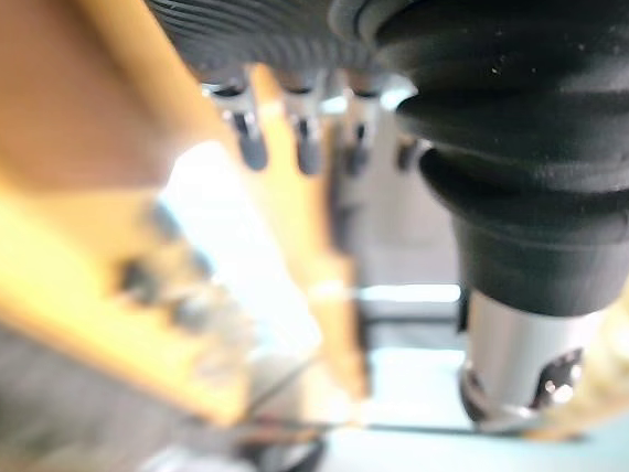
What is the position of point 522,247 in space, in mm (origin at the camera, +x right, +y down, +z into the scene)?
(38, 2, 61)

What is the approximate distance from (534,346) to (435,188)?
7.2cm

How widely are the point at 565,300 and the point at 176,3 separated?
103 millimetres

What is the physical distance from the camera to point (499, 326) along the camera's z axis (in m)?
0.106

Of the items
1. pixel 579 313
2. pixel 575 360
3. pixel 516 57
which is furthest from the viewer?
pixel 575 360

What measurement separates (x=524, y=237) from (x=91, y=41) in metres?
0.271

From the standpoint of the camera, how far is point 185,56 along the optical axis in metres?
0.096

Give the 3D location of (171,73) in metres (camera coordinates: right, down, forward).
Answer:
(-0.102, -0.117, 0.240)

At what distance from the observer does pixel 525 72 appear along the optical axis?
1.75 inches

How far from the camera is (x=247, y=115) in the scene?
0.151 meters

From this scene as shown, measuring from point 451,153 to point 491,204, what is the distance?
13mm

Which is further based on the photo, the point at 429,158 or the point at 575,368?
the point at 575,368

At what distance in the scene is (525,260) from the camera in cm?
6.2

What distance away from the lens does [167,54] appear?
0.745 feet

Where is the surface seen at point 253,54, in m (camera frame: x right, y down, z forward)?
(-0.018, -0.055, 0.101)

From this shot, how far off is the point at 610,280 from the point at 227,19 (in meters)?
0.096

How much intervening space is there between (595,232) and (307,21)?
0.069 meters

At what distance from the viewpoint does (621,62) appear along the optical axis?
0.040 metres

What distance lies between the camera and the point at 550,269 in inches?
2.40

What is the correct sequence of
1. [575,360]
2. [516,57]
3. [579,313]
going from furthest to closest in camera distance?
[575,360] → [579,313] → [516,57]

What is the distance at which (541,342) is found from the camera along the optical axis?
0.100 metres

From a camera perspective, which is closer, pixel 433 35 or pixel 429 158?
pixel 433 35
